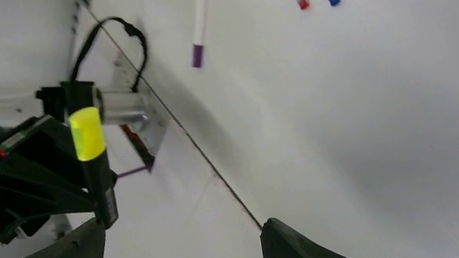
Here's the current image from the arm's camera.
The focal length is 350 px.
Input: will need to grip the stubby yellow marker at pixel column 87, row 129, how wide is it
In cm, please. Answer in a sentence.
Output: The physical width of the stubby yellow marker at pixel column 87, row 129 comes out to 1.9 cm.
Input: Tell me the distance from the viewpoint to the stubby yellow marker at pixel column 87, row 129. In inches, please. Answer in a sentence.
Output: The estimated depth of the stubby yellow marker at pixel column 87, row 129 from the camera is 9.6 in.
